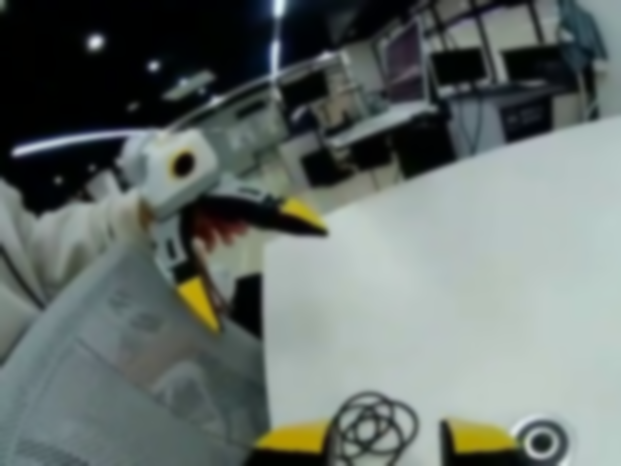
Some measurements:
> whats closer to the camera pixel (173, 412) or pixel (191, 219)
It looks like pixel (173, 412) is nearer.
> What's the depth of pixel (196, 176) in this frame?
About 10.8 in from the camera.
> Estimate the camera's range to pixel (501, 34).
About 108.6 in.
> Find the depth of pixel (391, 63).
Estimated at 33.2 in.
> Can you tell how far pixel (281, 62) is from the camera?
Pixel (281, 62) sits about 188.0 in away.
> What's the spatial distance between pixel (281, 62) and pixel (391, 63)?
Best guess: 184.3 in.
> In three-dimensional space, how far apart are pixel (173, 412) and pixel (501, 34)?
approx 172.9 in
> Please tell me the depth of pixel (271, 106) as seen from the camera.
Around 196.2 in.
